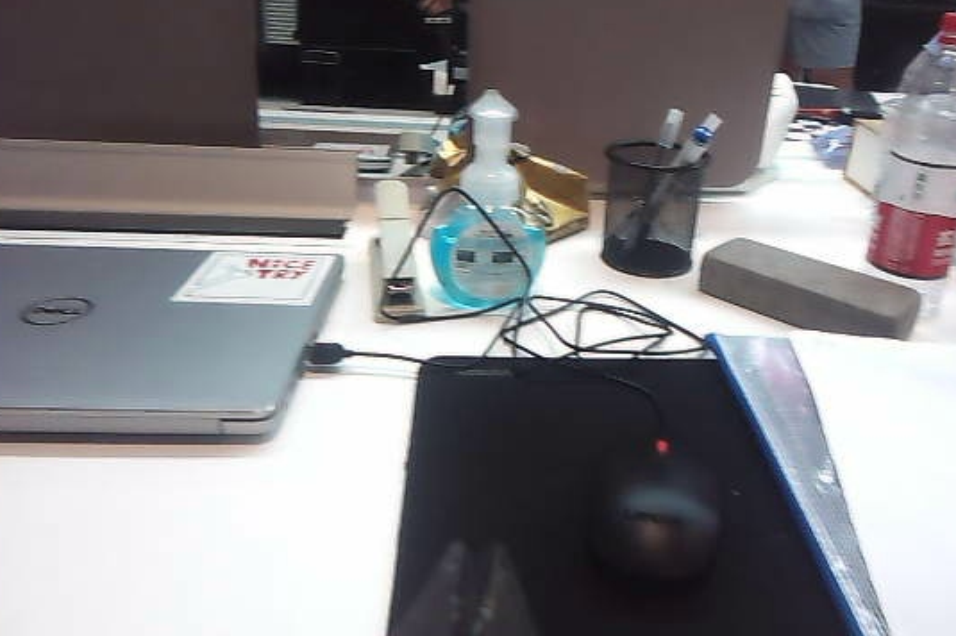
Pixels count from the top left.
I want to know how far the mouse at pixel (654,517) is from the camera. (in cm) Approximately 36 cm.
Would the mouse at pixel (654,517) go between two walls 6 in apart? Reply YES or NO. YES
